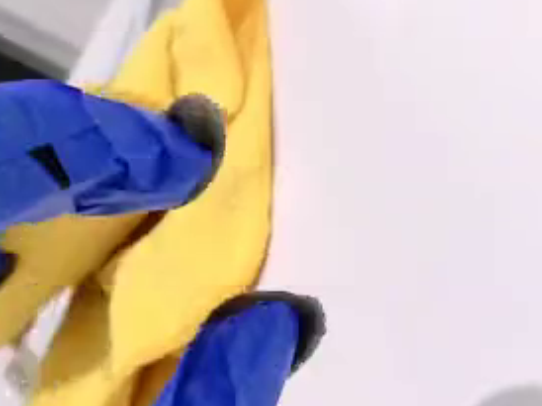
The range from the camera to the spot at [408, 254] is 20.7 centimeters.
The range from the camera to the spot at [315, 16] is 31.6 centimeters.
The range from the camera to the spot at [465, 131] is 20.7 centimeters.
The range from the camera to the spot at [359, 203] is 23.6 centimeters.
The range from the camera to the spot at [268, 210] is 28.1 centimeters.
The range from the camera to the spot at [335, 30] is 29.7 centimeters.
